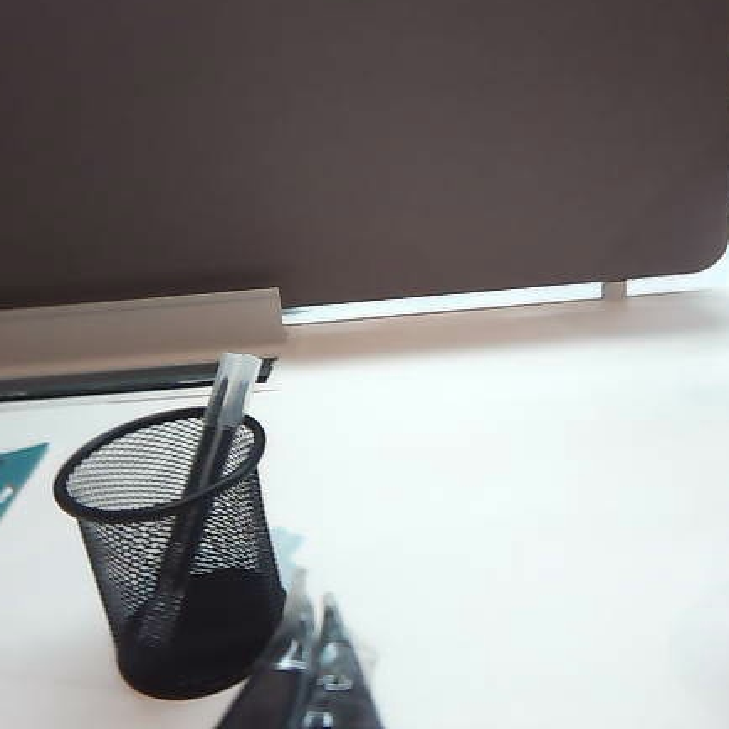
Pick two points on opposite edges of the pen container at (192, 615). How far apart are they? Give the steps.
Actual span ≈ 12.9 cm
Opposite edges: (142, 418), (239, 679)
Span in pixels = √((239 − 142)² + (679 − 418)²) = 278 px
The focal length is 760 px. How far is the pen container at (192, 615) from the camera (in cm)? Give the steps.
Distance = focal length × actual span ÷ span in pixels = 760 × 12.9 ÷ 278 = 35.3 cm
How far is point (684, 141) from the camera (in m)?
0.679
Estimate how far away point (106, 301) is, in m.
0.761
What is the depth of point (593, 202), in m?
0.703
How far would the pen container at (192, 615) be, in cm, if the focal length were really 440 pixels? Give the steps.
Distance = focal length × actual span ÷ span in pixels = 440 × 12.9 ÷ 278 = 20.4 cm
